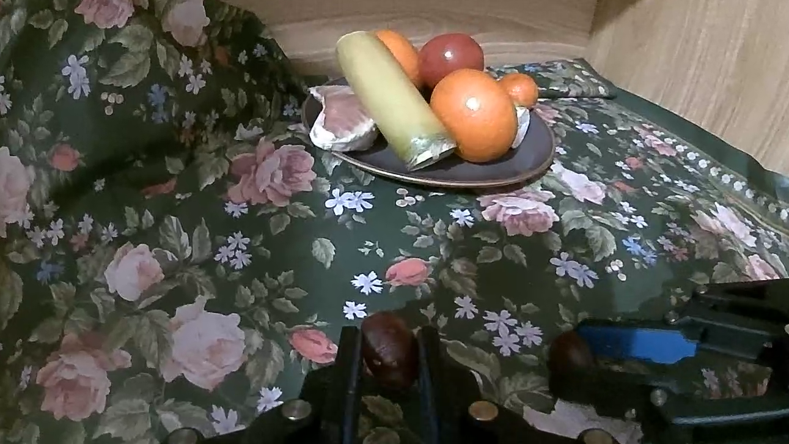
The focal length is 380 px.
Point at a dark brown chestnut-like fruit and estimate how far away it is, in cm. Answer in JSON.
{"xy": [389, 346], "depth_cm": 11.1}
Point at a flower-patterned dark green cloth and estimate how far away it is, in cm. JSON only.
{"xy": [110, 136], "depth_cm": 17.8}
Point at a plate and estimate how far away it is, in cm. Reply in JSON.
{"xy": [528, 161], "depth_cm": 25.0}
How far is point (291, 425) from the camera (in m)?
0.072
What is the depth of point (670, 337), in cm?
12.1
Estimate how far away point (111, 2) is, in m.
0.145
